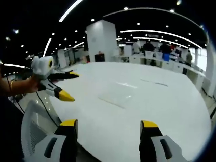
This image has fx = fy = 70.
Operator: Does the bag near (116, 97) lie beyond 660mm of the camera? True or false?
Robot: False.
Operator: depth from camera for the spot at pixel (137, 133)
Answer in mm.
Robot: 175mm.
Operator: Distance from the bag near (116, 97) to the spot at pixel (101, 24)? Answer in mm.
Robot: 2445mm.
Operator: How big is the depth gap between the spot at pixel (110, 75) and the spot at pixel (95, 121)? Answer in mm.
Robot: 297mm.
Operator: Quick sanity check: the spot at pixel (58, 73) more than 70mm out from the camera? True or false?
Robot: True.
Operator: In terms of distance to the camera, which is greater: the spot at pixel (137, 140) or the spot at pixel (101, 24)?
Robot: The spot at pixel (101, 24).
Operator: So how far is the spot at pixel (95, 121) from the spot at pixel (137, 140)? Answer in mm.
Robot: 155mm.
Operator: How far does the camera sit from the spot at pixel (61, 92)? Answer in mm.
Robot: 140mm.
